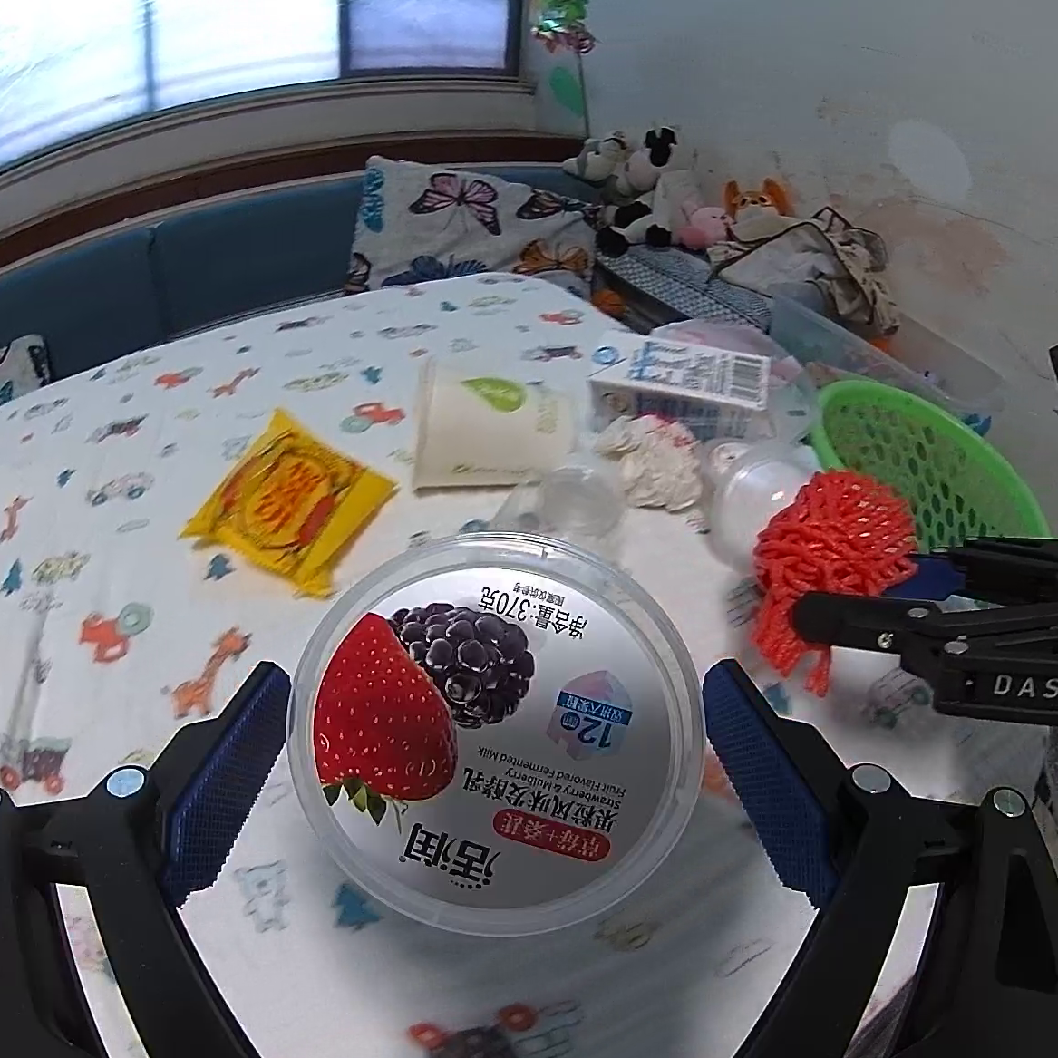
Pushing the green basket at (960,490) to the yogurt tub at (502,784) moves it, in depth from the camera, closer
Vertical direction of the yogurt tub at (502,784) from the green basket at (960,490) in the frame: down
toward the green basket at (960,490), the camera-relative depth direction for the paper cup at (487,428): farther
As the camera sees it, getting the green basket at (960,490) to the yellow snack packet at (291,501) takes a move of 576 mm left, 19 mm down and 155 mm back.
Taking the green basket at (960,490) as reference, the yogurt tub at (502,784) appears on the left side in the photo.
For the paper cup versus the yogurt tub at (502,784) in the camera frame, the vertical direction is up.
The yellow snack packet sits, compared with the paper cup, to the left in the photo.
